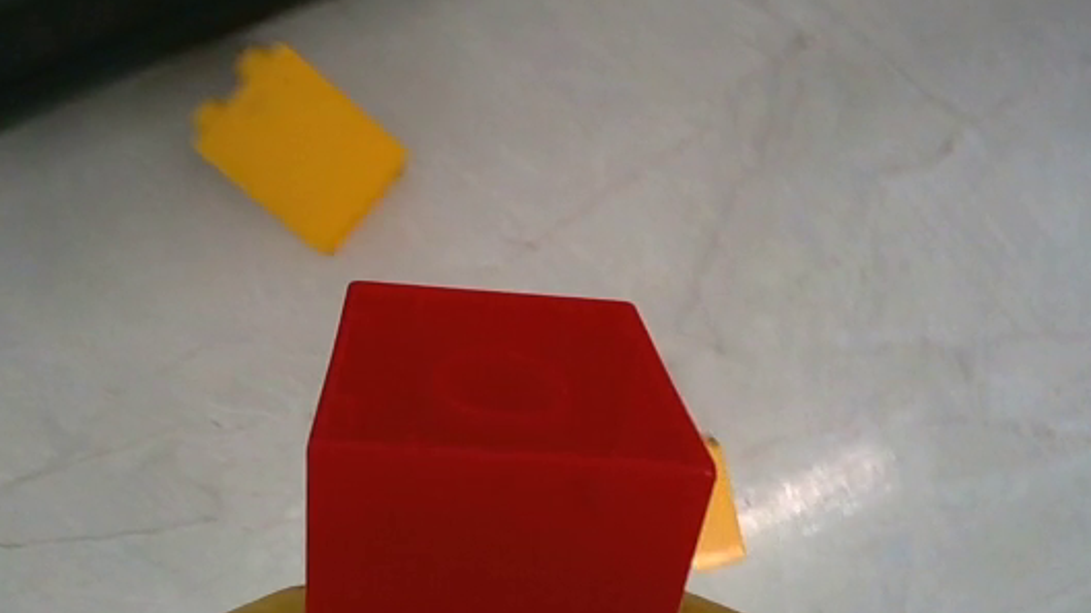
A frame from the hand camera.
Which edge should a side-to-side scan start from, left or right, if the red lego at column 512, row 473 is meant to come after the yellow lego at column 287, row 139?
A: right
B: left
B: left
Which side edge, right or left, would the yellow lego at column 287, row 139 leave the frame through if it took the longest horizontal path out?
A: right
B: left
A: right
